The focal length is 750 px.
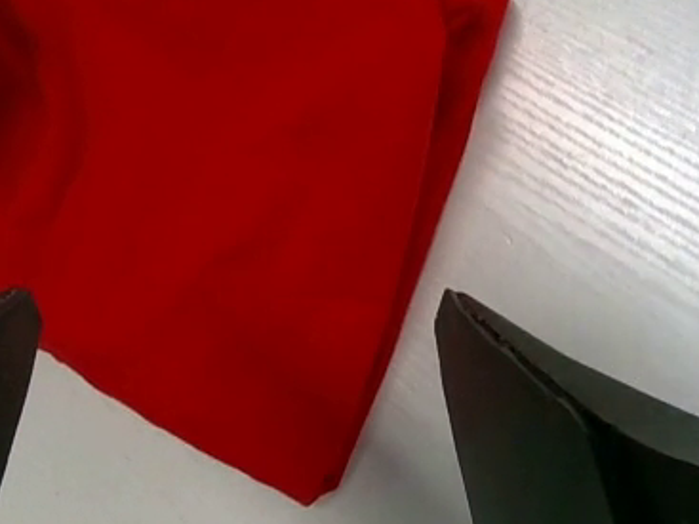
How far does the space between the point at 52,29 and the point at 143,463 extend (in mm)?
198

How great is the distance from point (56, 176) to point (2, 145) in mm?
42

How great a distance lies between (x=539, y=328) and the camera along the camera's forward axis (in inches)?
11.01

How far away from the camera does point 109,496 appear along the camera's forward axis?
344mm

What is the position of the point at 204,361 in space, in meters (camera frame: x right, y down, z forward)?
(-0.059, 0.040, 0.300)

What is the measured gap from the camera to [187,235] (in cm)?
29.4

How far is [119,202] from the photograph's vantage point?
12.11 inches

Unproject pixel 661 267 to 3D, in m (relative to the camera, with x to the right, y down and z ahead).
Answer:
(0.106, 0.002, 0.267)

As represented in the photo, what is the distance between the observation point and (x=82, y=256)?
0.316 meters

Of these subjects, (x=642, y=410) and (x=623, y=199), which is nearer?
(x=642, y=410)

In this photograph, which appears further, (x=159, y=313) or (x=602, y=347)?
(x=159, y=313)

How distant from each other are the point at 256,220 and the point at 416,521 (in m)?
0.131

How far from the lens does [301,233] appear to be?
0.281 metres

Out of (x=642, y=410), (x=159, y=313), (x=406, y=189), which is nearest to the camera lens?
(x=642, y=410)

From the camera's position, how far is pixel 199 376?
0.303 meters

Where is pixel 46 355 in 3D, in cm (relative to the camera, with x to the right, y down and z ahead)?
(-15.0, 4.6, 35.7)

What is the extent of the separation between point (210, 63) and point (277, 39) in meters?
0.031

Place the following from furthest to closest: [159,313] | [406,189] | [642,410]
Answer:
[159,313]
[406,189]
[642,410]

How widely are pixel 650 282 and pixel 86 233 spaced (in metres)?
0.223

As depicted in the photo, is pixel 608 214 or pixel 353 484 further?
pixel 353 484

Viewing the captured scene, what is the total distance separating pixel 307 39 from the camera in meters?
0.274

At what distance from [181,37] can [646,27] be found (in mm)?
173

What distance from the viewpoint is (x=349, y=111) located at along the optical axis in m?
0.271
